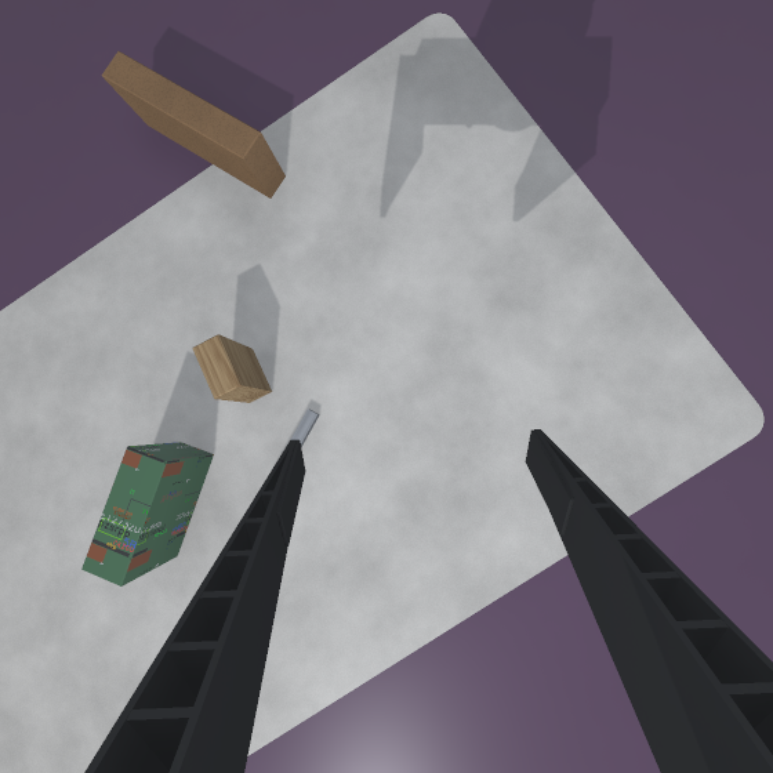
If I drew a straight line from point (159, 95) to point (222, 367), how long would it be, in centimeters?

20 cm

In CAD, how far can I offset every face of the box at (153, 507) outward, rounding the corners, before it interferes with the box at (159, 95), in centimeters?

20 cm

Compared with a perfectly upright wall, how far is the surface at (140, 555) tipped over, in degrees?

1 degree

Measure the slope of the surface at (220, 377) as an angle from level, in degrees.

0 degrees

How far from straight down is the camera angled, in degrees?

8 degrees

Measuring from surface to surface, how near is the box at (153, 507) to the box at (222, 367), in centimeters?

5 cm

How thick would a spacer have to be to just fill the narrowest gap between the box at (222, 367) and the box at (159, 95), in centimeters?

12 cm

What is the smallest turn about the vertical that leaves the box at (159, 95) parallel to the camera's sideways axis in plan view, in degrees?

33 degrees

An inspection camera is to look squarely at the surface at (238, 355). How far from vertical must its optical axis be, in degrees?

90 degrees

